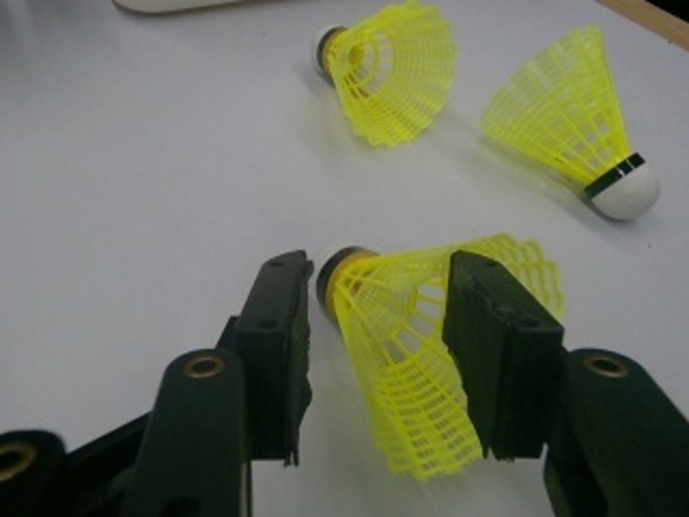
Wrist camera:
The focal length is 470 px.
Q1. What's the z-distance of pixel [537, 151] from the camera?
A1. 8.7 in

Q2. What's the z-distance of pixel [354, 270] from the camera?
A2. 6.2 in

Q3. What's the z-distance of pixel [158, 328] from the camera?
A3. 6.5 in

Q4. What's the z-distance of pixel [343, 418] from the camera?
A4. 6.0 in

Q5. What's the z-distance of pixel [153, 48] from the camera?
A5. 10.8 in

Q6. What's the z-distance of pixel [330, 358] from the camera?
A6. 6.5 in

